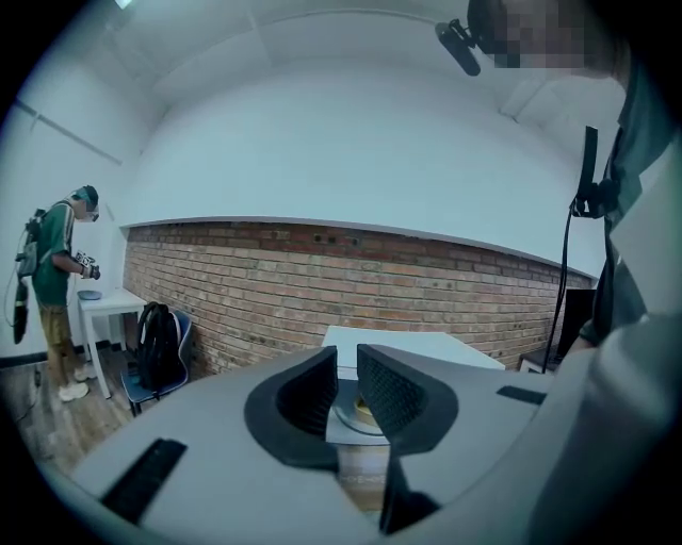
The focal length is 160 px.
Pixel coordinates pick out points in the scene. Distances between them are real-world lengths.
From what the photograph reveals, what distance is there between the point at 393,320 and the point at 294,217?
712 mm

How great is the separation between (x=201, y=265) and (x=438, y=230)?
4.611 ft

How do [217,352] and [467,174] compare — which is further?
[217,352]

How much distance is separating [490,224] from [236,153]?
5.079 ft

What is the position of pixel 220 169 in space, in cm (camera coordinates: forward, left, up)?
(75.2, 76.1, 62.5)

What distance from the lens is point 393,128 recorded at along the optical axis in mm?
730

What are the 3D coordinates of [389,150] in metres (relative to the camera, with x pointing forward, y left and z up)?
(0.722, -0.245, 0.641)

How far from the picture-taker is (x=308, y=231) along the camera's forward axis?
2.772 ft

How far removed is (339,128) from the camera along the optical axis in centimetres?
73.9

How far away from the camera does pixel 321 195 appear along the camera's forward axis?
71.8 cm

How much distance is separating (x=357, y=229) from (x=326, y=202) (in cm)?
21.8

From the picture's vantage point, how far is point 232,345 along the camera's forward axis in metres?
0.82

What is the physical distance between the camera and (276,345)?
2.654 ft

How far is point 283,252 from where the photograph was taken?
33.18 inches

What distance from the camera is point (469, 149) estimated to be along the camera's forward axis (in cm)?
71.3

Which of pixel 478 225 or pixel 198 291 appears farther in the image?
pixel 198 291

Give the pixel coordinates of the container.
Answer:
[362, 405]
